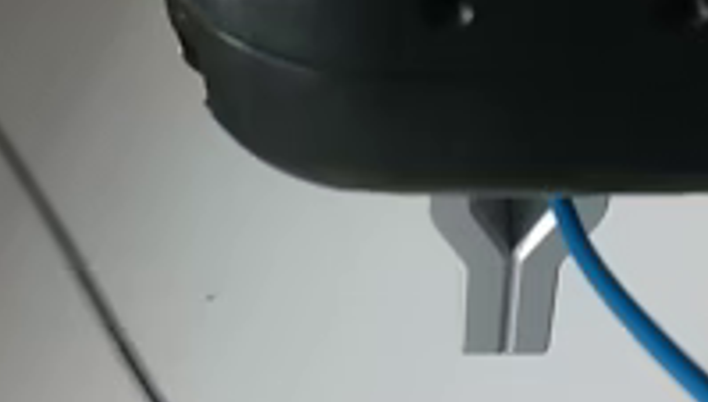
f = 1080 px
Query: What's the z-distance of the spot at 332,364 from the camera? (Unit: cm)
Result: around 138.0 cm
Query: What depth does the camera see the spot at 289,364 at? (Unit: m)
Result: around 1.413 m
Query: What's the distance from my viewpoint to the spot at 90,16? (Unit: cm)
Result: around 204.8 cm
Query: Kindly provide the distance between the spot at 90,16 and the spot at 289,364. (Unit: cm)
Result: around 92.9 cm
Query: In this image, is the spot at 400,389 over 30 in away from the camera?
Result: yes
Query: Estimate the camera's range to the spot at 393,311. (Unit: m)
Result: around 1.379 m
